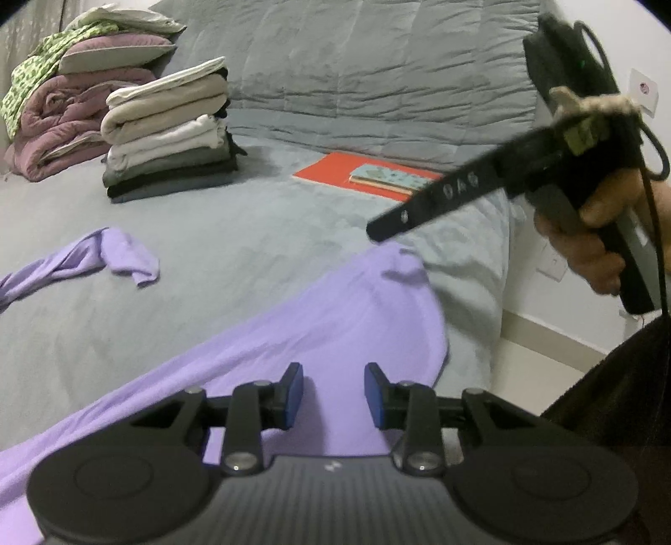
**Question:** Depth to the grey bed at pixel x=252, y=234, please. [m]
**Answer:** 0.306 m.

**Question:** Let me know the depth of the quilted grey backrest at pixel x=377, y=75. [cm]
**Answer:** 51.5 cm.

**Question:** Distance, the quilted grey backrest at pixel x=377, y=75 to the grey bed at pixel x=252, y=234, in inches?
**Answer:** 18.4 in.

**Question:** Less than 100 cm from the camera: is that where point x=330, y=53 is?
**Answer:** Yes.

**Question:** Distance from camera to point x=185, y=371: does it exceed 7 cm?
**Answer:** Yes.

